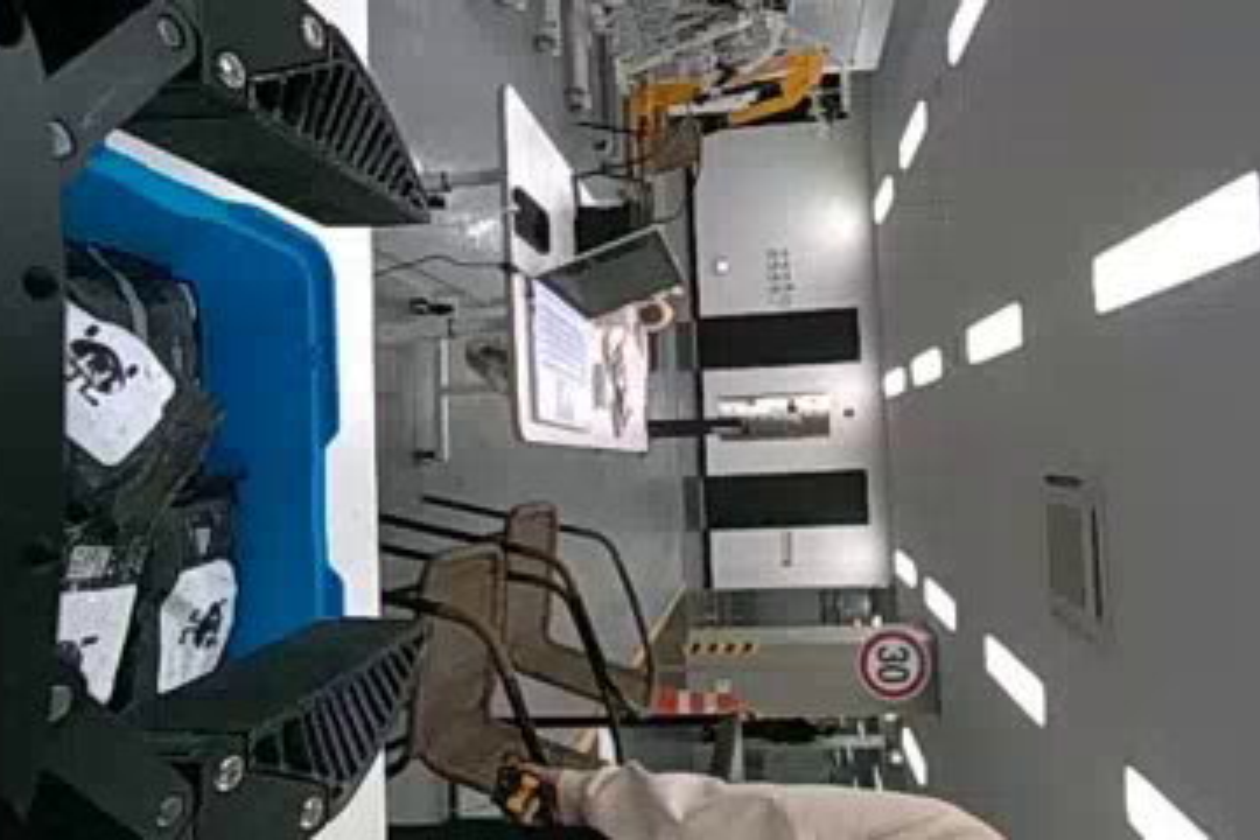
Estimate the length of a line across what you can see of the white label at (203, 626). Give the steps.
Physical size ≈ 3.6 cm
Opposite edges: (161, 624), (228, 628)
Size in pixels = √((228 − 161)² + (628 − 624)²) = 67 px
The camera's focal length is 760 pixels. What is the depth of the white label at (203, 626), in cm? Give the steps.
Distance from the camera = focal length × physical size ÷ size in pixels = 760 × 3.6 ÷ 67 = 40.8 cm
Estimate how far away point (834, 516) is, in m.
8.500
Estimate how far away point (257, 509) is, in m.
0.448
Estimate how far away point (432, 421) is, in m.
2.483
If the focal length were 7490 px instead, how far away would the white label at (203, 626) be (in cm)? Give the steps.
Distance from the camera = focal length × physical size ÷ size in pixels = 7490 × 3.6 ÷ 67 = 402.4 cm
